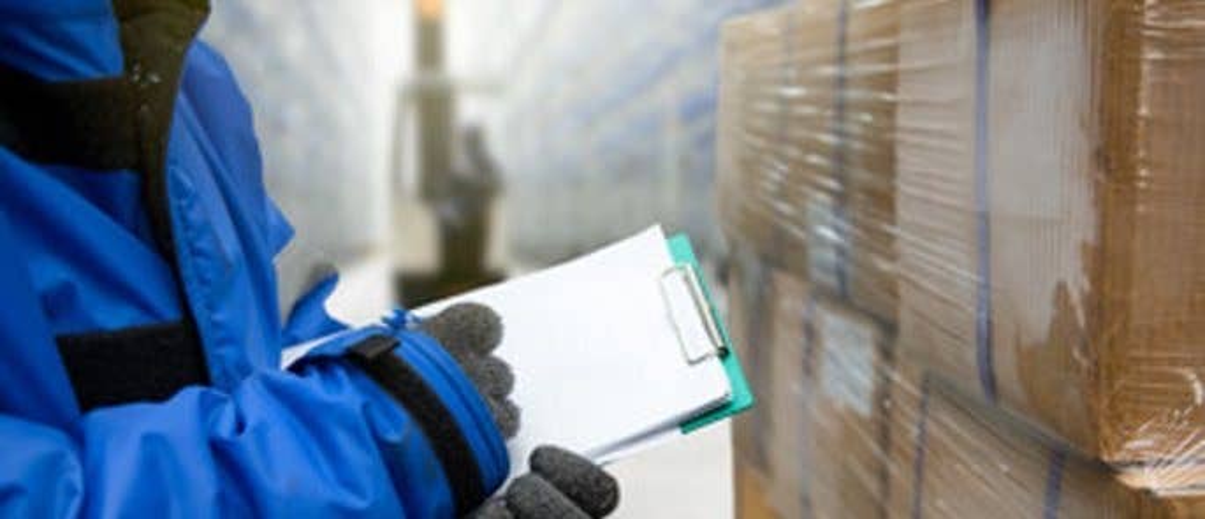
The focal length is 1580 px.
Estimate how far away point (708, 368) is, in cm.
168.8
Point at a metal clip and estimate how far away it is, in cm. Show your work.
Location: (683, 315)
Endpoints: (674, 266), (706, 359)
Span in pixels = sqrt((706 - 674)^2 + (359 - 266)^2) = 98 px
True span: about 10.9 cm
Depth = focal length * true span / span in pixels = 1580 * 10.9 / 98 = 175.7 cm
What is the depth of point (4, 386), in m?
1.419
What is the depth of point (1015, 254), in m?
1.563
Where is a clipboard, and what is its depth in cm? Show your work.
Location: (720, 336)
Endpoints: (685, 234), (730, 416)
Span in pixels = sqrt((730 - 685)^2 + (416 - 234)^2) = 187 px
True span: about 20.3 cm
Depth = focal length * true span / span in pixels = 1580 * 20.3 / 187 = 171.5 cm
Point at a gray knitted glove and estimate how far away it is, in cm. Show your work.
Location: (479, 358)
Endpoints: (452, 305), (518, 430)
Span in pixels = sqrt((518 - 452)^2 + (430 - 305)^2) = 141 px
True span: about 15.2 cm
Depth = focal length * true span / span in pixels = 1580 * 15.2 / 141 = 170.3 cm
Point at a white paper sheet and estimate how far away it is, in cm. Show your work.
Location: (600, 350)
Endpoints: (463, 294), (702, 410)
Span in pixels = sqrt((702 - 463)^2 + (410 - 294)^2) = 266 px
True span: about 29.8 cm
Depth = focal length * true span / span in pixels = 1580 * 29.8 / 266 = 177.0 cm
